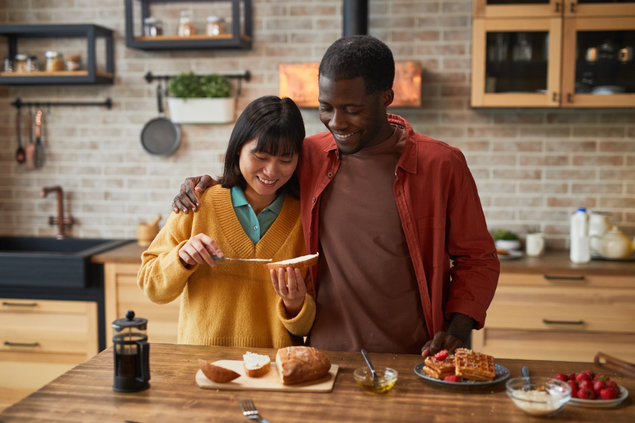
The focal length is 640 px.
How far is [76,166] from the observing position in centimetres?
398

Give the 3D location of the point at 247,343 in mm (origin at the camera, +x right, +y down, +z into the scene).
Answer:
(-206, 390, 1895)

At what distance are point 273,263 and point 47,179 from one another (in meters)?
2.76

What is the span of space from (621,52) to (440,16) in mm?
973

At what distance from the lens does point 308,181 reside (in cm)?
199

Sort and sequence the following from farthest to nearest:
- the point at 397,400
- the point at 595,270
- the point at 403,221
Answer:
the point at 595,270 > the point at 403,221 > the point at 397,400

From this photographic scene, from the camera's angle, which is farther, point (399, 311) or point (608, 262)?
point (608, 262)

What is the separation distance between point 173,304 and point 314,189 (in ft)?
5.54

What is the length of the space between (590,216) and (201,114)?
7.50 ft

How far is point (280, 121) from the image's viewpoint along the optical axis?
73.6 inches

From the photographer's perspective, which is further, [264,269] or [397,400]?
[264,269]

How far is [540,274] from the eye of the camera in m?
3.18

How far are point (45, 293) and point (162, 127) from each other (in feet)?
3.88

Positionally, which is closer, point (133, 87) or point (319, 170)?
point (319, 170)

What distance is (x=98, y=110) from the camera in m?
3.93

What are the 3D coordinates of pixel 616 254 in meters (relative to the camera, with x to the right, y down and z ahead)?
(1.57, 0.23, 3.36)

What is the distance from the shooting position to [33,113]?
13.0 ft

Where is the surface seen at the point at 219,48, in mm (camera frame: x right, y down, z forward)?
(-572, -953, 3740)

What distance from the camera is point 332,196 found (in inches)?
76.8

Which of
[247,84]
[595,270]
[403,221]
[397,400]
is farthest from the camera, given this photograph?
[247,84]

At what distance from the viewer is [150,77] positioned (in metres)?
3.84

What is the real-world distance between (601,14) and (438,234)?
2047mm

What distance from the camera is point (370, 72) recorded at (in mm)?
1767
